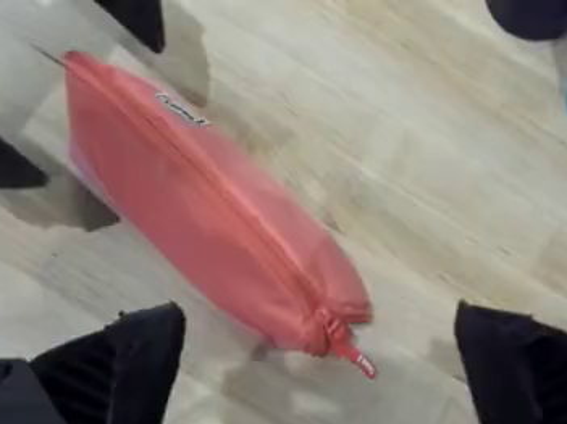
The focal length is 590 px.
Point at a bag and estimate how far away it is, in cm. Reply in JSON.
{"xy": [183, 182], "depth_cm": 32.2}
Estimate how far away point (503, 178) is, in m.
0.427
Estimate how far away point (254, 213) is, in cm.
32.0
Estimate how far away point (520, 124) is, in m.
0.433
